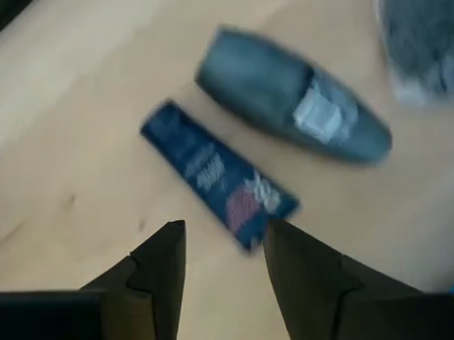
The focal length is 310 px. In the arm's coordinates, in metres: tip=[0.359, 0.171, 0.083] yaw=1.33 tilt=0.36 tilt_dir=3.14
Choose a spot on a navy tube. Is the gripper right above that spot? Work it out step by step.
Navy tube: pixel (215, 175)
Going straight down, the gripper lands at: (223, 205)
Gap right in the image ≈ -0.004 m
Gap up in the image ≈ 0.017 m
Image right, in the arm's axes = (cos(yaw), sin(yaw)) = (cos(1.33), sin(1.33)) = (0.238, 0.971)
Image up, in the arm's axes = (-sin(yaw), cos(yaw)) = (-0.971, 0.238)
Move = gap right · image right + gap up · image up = -0.004 · (0.238, 0.971) + 0.017 · (-0.971, 0.238) = (-0.017, 0.000) m
New position = tip + move = (0.359, 0.171) + (-0.017, 0.000) = (0.342, 0.171) m
Distance to move = √((-0.017)² + 0.000²) = 0.017 m
Lined up (within 0.02 m)? 0.017 < 0.02, so yes
